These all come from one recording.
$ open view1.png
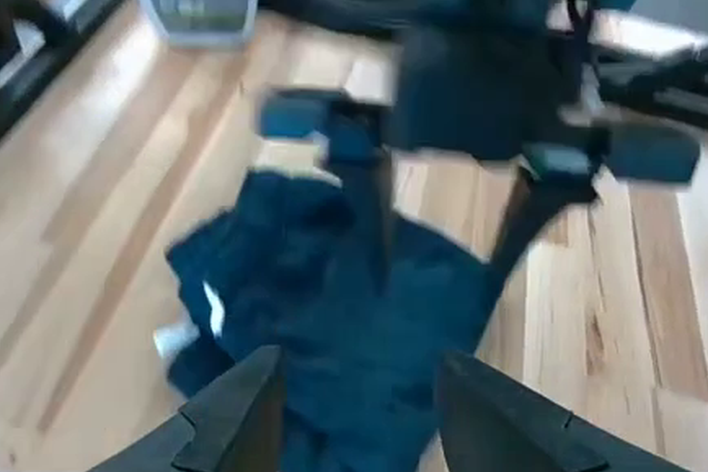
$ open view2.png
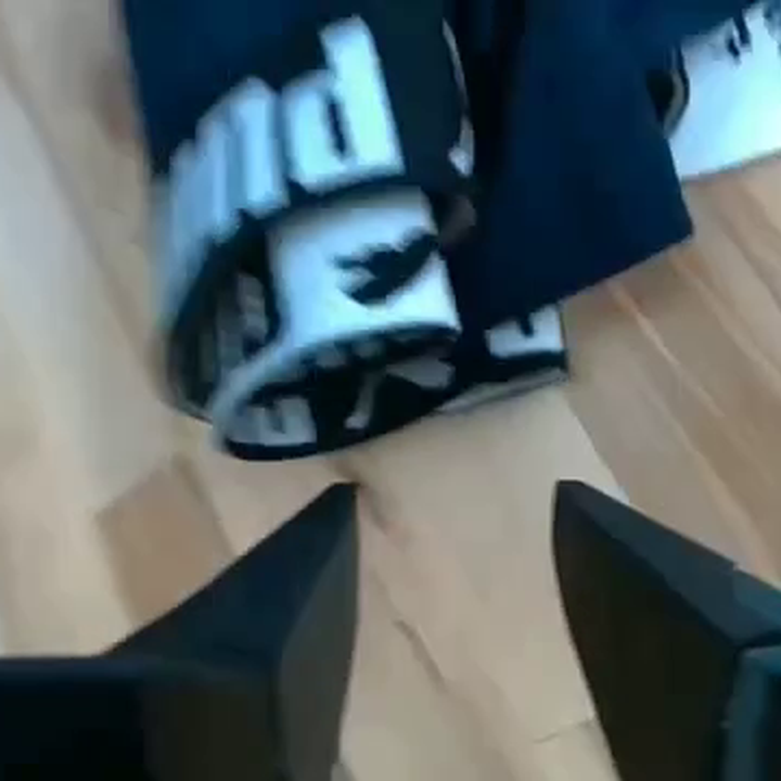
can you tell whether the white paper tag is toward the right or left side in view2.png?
right
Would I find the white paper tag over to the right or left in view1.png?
left
